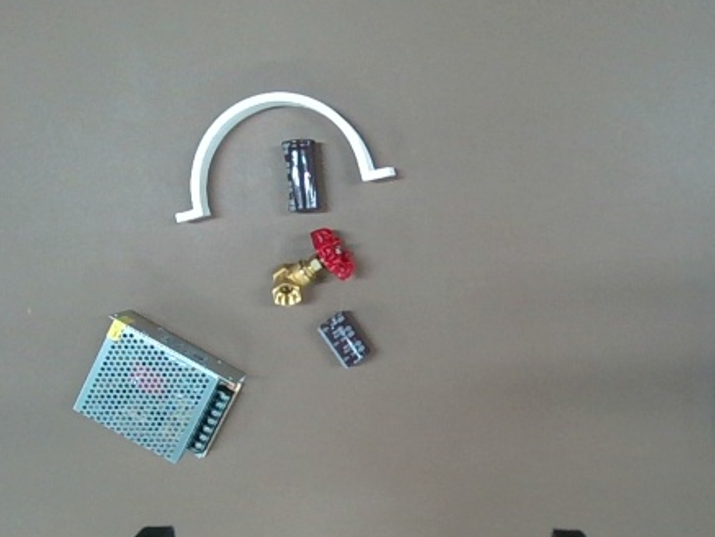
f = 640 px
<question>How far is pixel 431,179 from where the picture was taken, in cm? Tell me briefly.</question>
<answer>The distance between the lens and pixel 431,179 is 58.0 cm.</answer>
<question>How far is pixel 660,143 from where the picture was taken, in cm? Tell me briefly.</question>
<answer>The distance between the lens and pixel 660,143 is 55.4 cm.</answer>
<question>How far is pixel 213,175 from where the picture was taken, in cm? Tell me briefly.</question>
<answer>The distance between the lens and pixel 213,175 is 60.4 cm.</answer>
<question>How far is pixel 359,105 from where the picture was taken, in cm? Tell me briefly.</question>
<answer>The distance between the lens and pixel 359,105 is 58.2 cm.</answer>
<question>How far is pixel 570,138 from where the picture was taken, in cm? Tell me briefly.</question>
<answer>The distance between the lens and pixel 570,138 is 56.3 cm.</answer>
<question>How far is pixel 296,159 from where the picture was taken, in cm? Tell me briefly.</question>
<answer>The distance between the lens and pixel 296,159 is 57.0 cm.</answer>
